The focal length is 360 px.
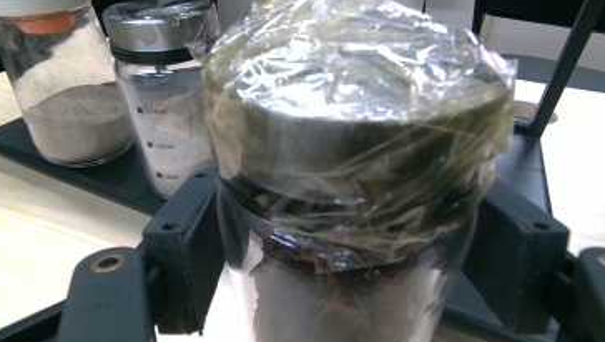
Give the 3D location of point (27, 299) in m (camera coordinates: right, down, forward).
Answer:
(-0.172, 0.081, 0.228)

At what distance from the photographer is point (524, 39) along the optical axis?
141.6cm

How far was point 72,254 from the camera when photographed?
10.09 inches

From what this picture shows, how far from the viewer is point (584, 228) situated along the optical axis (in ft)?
0.95

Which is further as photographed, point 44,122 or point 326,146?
point 44,122

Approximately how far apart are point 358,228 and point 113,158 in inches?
11.90

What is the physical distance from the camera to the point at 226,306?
218 mm

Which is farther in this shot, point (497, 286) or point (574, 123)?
point (574, 123)

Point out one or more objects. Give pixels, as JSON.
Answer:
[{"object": "glass jar", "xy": [346, 173]}]

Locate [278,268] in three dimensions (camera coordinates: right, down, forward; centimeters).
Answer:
(-0.5, 2.1, 7.9)

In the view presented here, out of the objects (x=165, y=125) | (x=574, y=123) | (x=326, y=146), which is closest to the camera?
(x=326, y=146)

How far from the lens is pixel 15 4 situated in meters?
0.24

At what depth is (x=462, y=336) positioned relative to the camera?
0.20 meters

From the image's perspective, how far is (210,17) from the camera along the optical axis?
21.3 centimetres

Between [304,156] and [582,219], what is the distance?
0.33m

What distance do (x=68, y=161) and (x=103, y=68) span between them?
0.274 feet

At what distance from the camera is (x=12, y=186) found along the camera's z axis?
0.32 m
